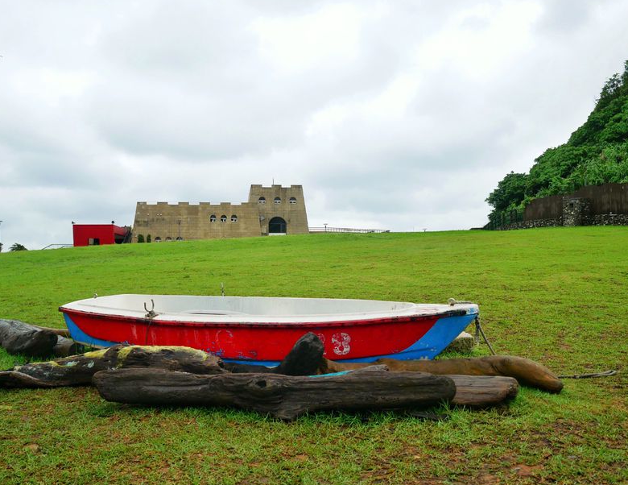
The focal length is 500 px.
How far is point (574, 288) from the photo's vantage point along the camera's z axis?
11.6 metres

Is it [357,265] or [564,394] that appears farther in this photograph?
[357,265]

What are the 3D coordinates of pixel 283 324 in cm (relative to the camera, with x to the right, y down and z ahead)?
(-36, 94, 575)

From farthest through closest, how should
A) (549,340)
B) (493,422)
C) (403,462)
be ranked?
1. (549,340)
2. (493,422)
3. (403,462)

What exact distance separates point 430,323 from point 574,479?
242cm

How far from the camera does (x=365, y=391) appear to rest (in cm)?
452

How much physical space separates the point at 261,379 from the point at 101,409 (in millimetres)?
1823

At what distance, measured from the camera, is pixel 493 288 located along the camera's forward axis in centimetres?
1199

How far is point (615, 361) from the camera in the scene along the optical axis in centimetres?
651

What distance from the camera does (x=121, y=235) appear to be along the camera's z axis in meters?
51.6

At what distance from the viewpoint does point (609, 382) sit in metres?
5.65

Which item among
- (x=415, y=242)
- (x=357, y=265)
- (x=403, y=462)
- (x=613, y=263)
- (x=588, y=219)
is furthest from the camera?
(x=588, y=219)

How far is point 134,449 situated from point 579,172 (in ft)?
148

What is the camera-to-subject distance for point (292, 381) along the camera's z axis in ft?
15.3

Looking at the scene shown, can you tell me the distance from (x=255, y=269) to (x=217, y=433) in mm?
13954

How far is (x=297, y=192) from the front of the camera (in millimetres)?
56484

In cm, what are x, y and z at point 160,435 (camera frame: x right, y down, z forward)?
(-134, 169, 438)

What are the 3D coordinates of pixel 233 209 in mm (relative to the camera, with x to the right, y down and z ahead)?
(-8617, -3552, 53284)

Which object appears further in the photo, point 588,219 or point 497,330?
point 588,219

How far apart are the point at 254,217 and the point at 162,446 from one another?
50194 mm

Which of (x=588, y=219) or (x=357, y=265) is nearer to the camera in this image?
(x=357, y=265)

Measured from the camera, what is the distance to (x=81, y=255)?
2832cm

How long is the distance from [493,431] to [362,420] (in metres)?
1.12
